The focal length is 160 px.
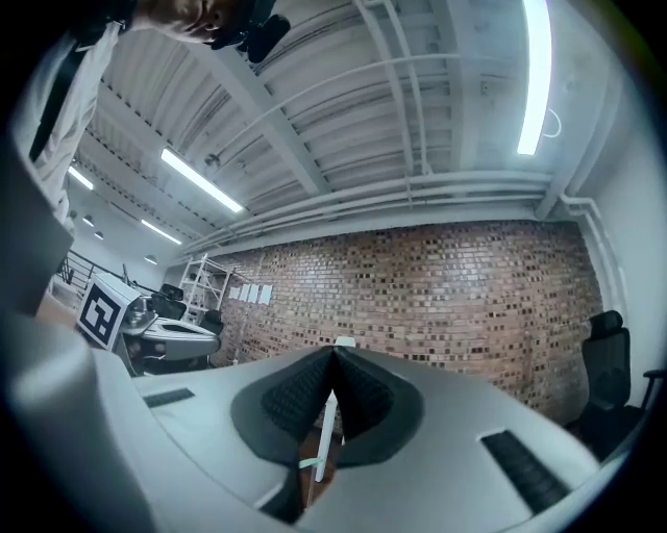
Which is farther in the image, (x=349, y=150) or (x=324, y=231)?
(x=324, y=231)

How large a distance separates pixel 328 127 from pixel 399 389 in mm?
1878

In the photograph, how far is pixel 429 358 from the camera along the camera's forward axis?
1110 millimetres

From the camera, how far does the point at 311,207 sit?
2.087m

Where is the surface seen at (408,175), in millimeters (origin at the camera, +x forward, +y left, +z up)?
(1351, -749, 898)

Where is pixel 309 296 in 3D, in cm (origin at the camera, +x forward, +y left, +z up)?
(186.5, 27.9, -36.4)

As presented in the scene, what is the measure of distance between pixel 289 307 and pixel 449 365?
5.908ft

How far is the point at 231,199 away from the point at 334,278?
1.540 meters

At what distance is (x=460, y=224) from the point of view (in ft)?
4.671

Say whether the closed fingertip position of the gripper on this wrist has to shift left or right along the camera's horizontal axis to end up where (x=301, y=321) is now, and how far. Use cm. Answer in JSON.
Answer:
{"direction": "left", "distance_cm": 34.8}

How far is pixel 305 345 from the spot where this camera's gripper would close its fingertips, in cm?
174.8

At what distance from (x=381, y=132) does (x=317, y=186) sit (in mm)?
896

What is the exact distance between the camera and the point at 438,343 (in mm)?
1131

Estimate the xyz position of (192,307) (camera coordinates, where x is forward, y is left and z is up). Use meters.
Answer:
(2.138, 2.395, -0.716)

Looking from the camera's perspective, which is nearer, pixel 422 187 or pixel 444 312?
pixel 444 312

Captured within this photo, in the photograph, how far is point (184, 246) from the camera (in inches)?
151.95

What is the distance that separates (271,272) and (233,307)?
96.6cm

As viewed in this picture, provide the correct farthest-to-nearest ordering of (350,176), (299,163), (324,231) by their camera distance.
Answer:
1. (324,231)
2. (350,176)
3. (299,163)

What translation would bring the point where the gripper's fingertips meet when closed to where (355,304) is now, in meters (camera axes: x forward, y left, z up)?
(1.481, -0.250, -0.345)

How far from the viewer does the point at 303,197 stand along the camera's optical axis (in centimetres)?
221.4

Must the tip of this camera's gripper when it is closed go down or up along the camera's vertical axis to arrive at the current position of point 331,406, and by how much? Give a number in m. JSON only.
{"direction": "down", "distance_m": 0.812}

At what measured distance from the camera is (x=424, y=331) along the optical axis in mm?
1220

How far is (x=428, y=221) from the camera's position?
1575 millimetres

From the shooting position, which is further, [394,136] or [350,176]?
[350,176]

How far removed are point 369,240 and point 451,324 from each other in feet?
3.991

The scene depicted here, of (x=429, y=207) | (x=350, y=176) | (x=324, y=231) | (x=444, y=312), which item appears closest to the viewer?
(x=444, y=312)

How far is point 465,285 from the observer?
1203 millimetres
